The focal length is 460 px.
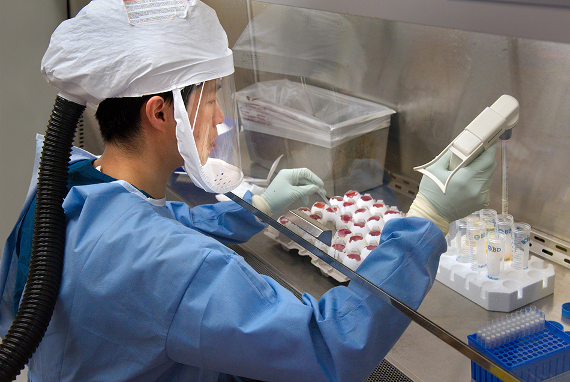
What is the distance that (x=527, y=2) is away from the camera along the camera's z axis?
0.74 metres

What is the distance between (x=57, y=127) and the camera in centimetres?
114

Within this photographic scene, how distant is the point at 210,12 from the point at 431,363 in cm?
104

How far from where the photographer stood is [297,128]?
1.48 metres

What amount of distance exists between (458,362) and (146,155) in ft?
3.09

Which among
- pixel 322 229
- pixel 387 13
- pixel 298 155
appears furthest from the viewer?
pixel 298 155

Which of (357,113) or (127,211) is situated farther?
(357,113)

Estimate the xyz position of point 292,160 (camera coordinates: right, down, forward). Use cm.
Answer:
(2, -10, 146)

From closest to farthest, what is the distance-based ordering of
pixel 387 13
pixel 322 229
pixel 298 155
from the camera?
1. pixel 387 13
2. pixel 322 229
3. pixel 298 155

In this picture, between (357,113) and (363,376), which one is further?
(357,113)

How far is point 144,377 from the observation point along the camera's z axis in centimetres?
105

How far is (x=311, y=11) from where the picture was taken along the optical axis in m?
1.35

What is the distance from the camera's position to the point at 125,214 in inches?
41.0

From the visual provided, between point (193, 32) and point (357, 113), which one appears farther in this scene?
point (357, 113)

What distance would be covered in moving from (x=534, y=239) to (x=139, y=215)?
90cm

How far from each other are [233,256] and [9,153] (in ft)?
6.51

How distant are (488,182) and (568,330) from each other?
31 cm

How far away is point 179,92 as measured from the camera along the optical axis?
1.07m

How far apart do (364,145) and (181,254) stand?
0.61 m

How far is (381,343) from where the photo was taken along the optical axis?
993 millimetres

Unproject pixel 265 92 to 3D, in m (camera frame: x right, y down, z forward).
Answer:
(-0.07, -0.35, 1.63)

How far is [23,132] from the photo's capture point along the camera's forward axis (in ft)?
8.16

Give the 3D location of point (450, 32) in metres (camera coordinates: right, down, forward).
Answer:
(0.40, -0.38, 1.11)
